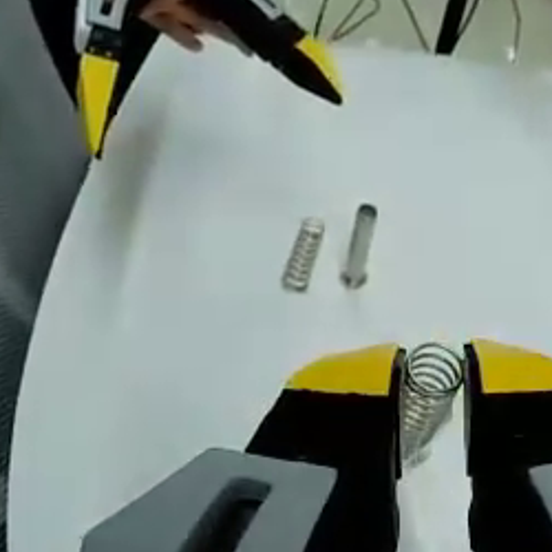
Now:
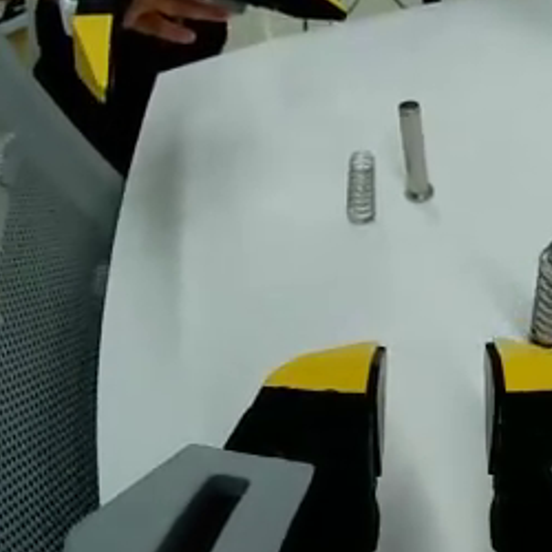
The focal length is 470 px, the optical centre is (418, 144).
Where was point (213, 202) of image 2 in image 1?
[170, 212]
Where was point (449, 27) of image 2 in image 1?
[451, 93]
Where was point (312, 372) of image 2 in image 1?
on the gripper
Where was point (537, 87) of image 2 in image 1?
[503, 193]
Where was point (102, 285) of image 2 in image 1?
[51, 254]
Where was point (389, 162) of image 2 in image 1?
[336, 239]
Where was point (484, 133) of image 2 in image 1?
[435, 231]
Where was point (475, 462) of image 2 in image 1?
hidden
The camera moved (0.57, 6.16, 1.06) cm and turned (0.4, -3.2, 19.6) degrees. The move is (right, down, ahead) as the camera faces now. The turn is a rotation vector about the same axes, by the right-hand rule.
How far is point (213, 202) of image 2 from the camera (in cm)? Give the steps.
Match in image 1: (170, 212)
Lens distortion: too large to triangulate
Depth by eye ≈ 28.0 cm
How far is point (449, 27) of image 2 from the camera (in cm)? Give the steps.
Match in image 1: (451, 93)
Lens distortion: small
With the camera's turn undone = (451, 93) rotated by (-0.4, 3.2, -19.6) degrees = (458, 83)
Shift in y = 83 - 27 = 56 px
Pixels from centre = 83 - 144 = -61 px
Depth = (focal length · move down - pixels from centre · move ahead) / shift = (470 · 6.16 - (-61) · 1.06) / 56 = (2895.2 - (-64.66)) / 56 = 2959.86 / 56 = 52.9 cm
